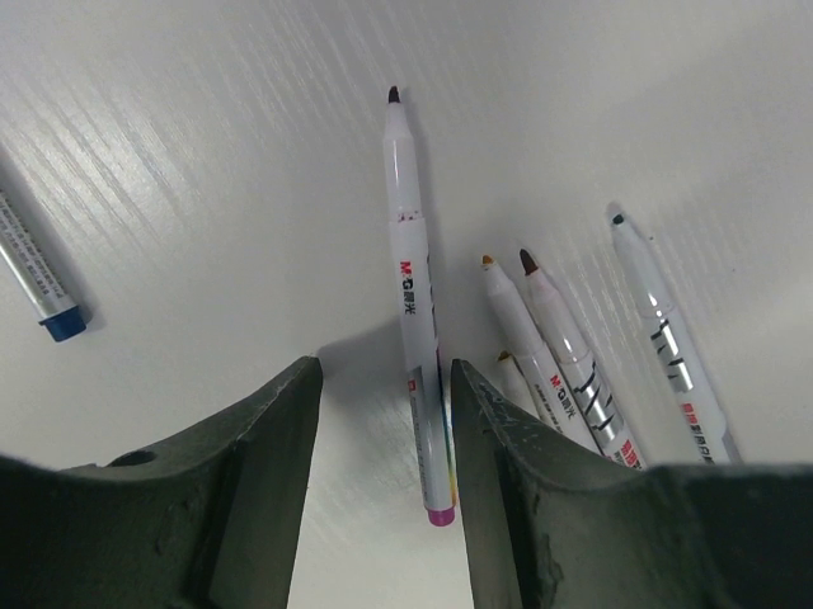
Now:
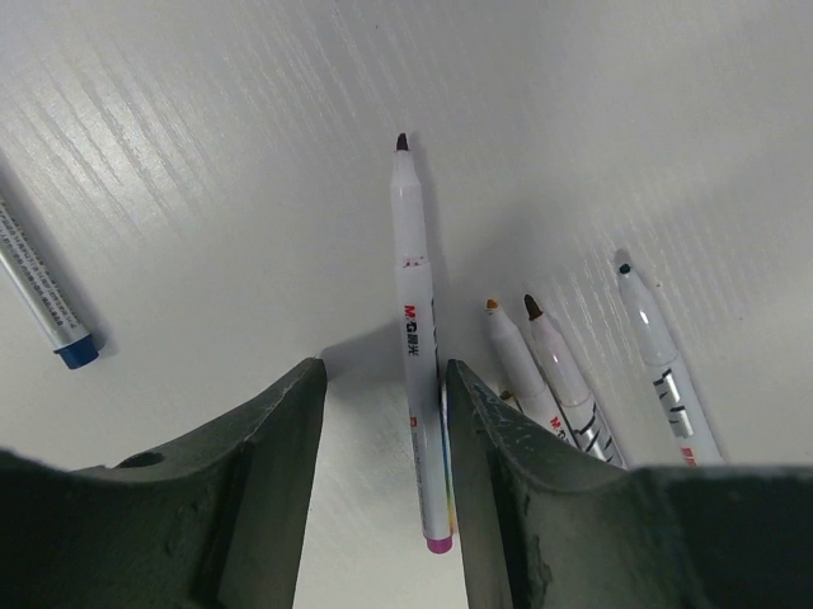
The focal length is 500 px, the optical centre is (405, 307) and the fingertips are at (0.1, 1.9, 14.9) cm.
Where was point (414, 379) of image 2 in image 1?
[411, 340]
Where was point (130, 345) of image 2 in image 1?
[118, 319]
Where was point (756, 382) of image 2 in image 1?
[750, 333]
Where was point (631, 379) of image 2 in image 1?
[629, 336]
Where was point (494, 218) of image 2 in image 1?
[487, 173]
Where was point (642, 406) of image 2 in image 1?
[640, 363]
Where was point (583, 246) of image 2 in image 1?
[576, 201]
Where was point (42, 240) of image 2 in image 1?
[28, 207]
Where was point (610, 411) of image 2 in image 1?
[609, 371]
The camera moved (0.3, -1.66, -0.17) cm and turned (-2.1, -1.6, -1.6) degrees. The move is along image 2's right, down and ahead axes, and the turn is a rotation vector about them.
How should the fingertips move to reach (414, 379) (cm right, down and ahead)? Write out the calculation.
Match in image 1: (411, 340)
Lens distortion: small
Corrected for the turn = (411, 340) rotated by (2.1, 1.6, 1.6) degrees = (424, 322)
Shift in y = 322 - 379 = -57 px
Pixels from centre = 322 - 307 = 15 px
Depth = (focal length * move down - pixels from centre * move ahead) / shift = (500 * (-1.66) - 15 * (-0.17)) / (-57) = (-830 - (-2.55)) / (-57) = -827.45 / (-57) = 14.5 cm
Right of the camera = (x - centre x) * depth / focal length = (414 - 405) * 14.5 / 500 = 0.3 cm
Down from the camera = (y - centre y) * depth / focal length = (379 - 307) * 14.5 / 500 = 2.1 cm
From the fingertips = (right, down, depth) - fingertips = (0.3, 2.1, 14.5) - (0.1, 1.9, 14.9) = (0.2, 0.2, -0.4) cm
Would the fingertips close on that exact spot? yes
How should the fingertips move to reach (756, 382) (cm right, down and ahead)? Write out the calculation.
Match in image 1: (750, 333)
Lens distortion: small
Corrected for the turn = (750, 333) rotated by (2.1, 1.6, 1.6) degrees = (770, 325)
Shift in y = 325 - 382 = -57 px
Pixels from centre = 325 - 307 = 18 px
Depth = (focal length * move down - pixels from centre * move ahead) / shift = (500 * (-1.66) - 18 * (-0.17)) / (-57) = (-830 - (-3.06)) / (-57) = -826.94 / (-57) = 14.5 cm
Right of the camera ~ 10.4 cm
Down from the camera ~ 2.2 cm
From the fingertips = (right, down, depth) - fingertips = (10.4, 2.2, 14.5) - (0.1, 1.9, 14.9) = (10.3, 0.3, -0.4) cm
Would the fingertips close on that exact spot? no
